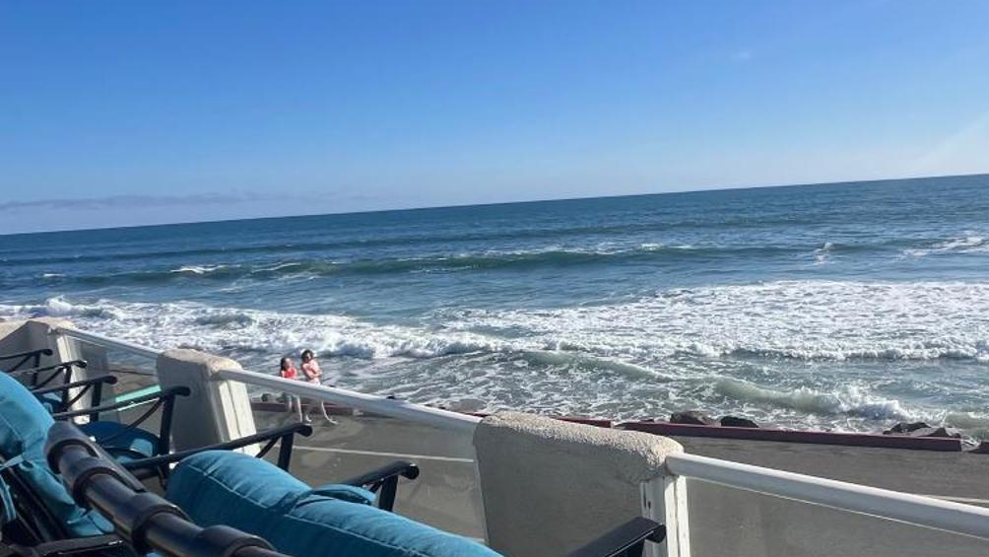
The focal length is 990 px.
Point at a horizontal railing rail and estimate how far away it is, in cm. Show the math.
Position in the image: (353, 398)
Opposite edges: (217, 373), (477, 424)
Apparent size = sqrt((477 - 217)^2 + (424 - 373)^2) = 265 px
True size ≈ 52.1 cm
Distance from the camera = focal length * true size / apparent size = 990 * 52.1 / 265 = 194.6 cm
